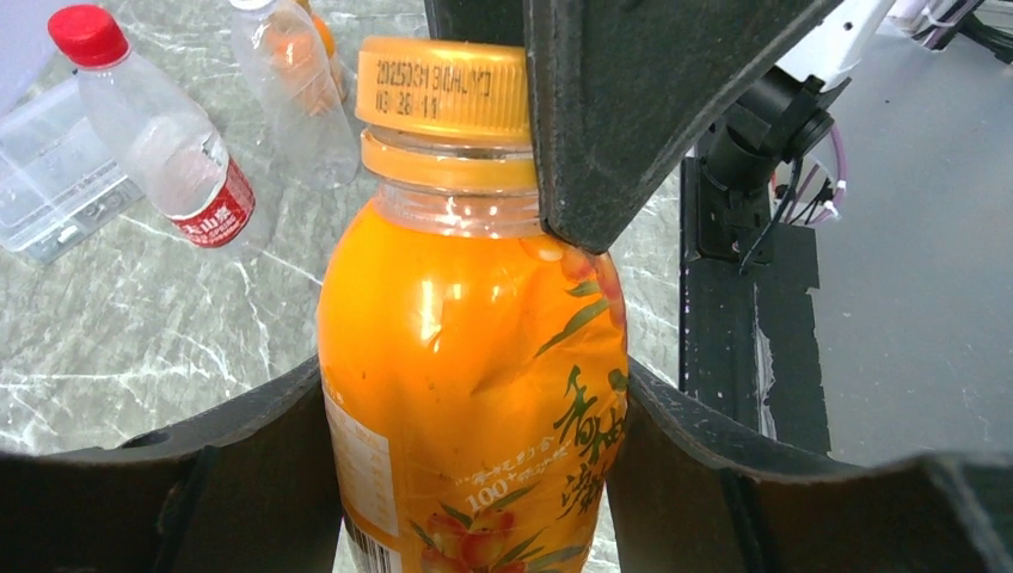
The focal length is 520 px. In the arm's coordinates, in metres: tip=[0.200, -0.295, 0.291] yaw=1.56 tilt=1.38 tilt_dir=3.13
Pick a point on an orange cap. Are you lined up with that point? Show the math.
Orange cap: at (441, 88)
Spot straight below the gripper: (484, 350)
Offset right in the picture ≈ -0.003 m
Offset up in the picture ≈ 0.004 m
Picture right, in the arm's axes = (cos(yaw), sin(yaw)) = (cos(1.56), sin(1.56)) = (0.011, 1.000)
Picture up, in the arm's axes = (-sin(yaw), cos(yaw)) = (-1.000, 0.011)
Move = offset right × picture right + offset up × picture up = -0.003 × (0.011, 1.000) + 0.004 × (-1.000, 0.011) = (-0.004, -0.003) m
Target = tip + move = (0.200, -0.295) + (-0.004, -0.003) = (0.196, -0.298) m
Length of the move = √((-0.004)² + (-0.003)²) = 0.005 m
Lined up (within 0.02 m)? 0.005 < 0.02, so yes
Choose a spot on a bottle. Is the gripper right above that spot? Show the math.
Bottle: at (473, 310)
Spot straight below the gripper: (484, 350)
Offset right in the picture ≈ 0.001 m
Offset up in the picture ≈ -0.019 m, after correcting for the viewing angle (in raw pixels, the point is above the landing spot)
Picture right, in the arm's axes = (cos(yaw), sin(yaw)) = (cos(1.56), sin(1.56)) = (0.011, 1.000)
Picture up, in the arm's axes = (-sin(yaw), cos(yaw)) = (-1.000, 0.011)
Move = offset right × picture right + offset up × picture up = 0.001 × (0.011, 1.000) + (-0.019) × (-1.000, 0.011) = (0.019, 0.001) m
Target = tip + move = (0.200, -0.295) + (0.019, 0.001) = (0.219, -0.294) m
Length of the move = √(0.019² + 0.001²) = 0.019 m
Lined up (within 0.02 m)? 0.019 < 0.02, so yes
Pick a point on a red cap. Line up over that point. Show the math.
Red cap: at (86, 32)
Spot straight below the gripper: (484, 350)
Offset right in the picture ≈ -0.222 m
Offset up in the picture ≈ 0.195 m
Picture right, in the arm's axes = (cos(yaw), sin(yaw)) = (cos(1.56), sin(1.56)) = (0.011, 1.000)
Picture up, in the arm's axes = (-sin(yaw), cos(yaw)) = (-1.000, 0.011)
Move = offset right × picture right + offset up × picture up = -0.222 × (0.011, 1.000) + 0.195 × (-1.000, 0.011) = (-0.197, -0.220) m
Target = tip + move = (0.200, -0.295) + (-0.197, -0.220) = (0.003, -0.515) m
Length of the move = √((-0.197)² + (-0.220)²) = 0.295 m
Lined up before the move (within 0.02 m)? 0.295 ≥ 0.02, so no
